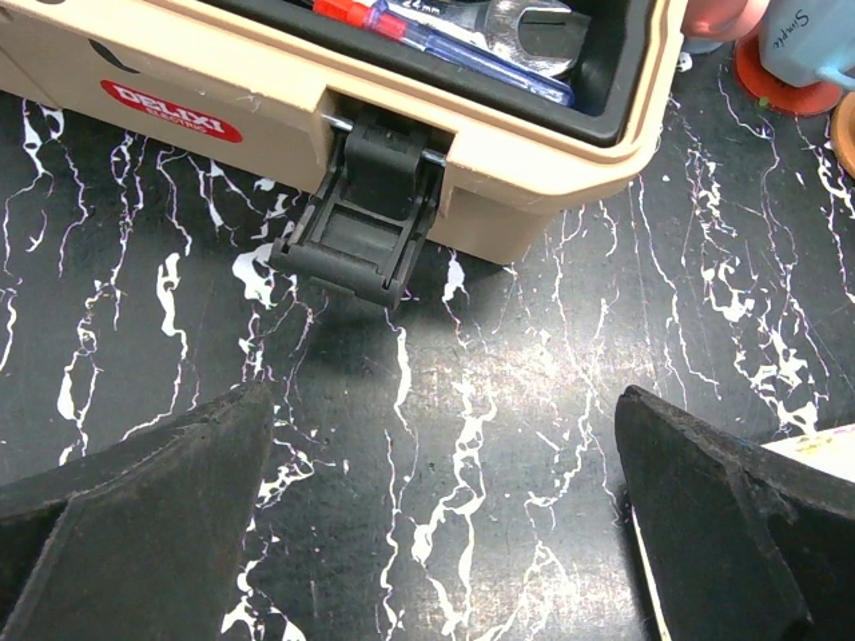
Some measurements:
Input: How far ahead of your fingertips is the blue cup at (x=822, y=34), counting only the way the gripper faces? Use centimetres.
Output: Approximately 29.8 centimeters
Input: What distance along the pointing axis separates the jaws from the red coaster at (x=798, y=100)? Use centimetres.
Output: Approximately 32.0 centimeters
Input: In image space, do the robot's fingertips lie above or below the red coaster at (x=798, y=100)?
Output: Below
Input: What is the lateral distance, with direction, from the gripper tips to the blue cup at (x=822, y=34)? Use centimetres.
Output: Right 24.1 centimeters
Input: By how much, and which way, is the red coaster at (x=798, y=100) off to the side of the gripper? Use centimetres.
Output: Right 26.0 centimeters
